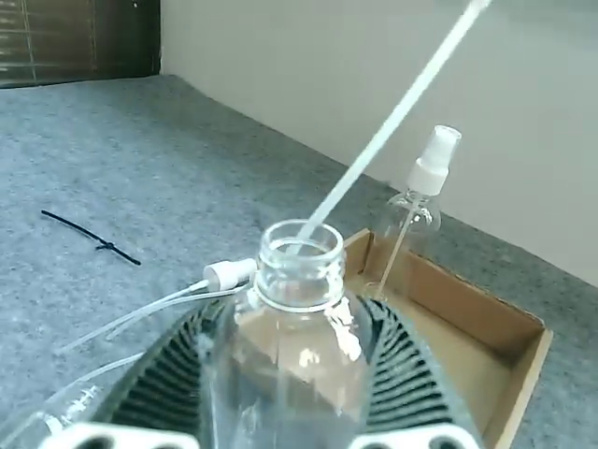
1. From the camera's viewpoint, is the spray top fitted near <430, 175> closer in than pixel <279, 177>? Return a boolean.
True
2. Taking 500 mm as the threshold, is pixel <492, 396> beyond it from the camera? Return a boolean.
False
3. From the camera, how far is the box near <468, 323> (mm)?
Its depth is about 318 mm.
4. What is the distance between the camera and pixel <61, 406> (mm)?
Its depth is about 223 mm.
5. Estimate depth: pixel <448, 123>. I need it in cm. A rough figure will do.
45 cm from the camera.
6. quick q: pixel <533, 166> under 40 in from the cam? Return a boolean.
True
